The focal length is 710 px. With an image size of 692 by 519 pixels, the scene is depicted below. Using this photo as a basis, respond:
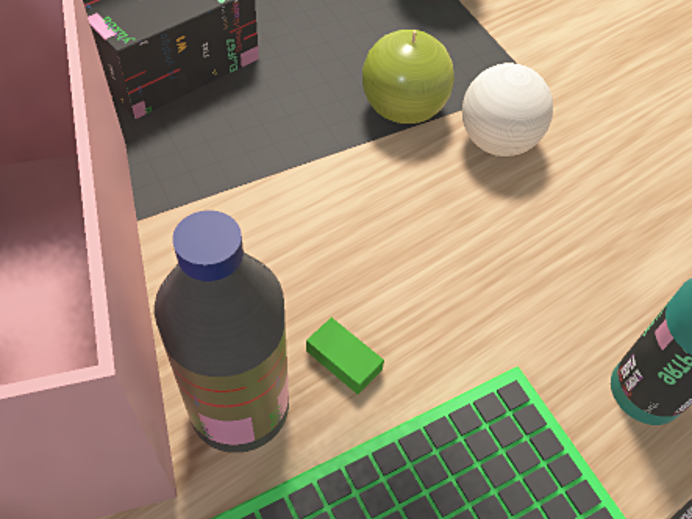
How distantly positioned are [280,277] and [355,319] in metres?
0.065

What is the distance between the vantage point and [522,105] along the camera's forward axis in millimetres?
552

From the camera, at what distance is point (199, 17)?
1.923ft

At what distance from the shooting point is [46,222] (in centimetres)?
54.2

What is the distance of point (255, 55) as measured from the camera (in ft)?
2.157

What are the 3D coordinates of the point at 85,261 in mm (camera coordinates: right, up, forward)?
(-189, -2, 524)

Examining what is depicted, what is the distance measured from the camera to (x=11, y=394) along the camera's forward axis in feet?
0.938

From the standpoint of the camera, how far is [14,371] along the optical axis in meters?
0.472

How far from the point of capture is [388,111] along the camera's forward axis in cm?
59.4

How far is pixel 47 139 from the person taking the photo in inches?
22.20

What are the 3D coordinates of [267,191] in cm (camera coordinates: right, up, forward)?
(-6.2, 5.4, 57.5)

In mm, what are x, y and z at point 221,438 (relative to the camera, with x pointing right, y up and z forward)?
(-76, -109, 431)

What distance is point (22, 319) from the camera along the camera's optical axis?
49.4cm
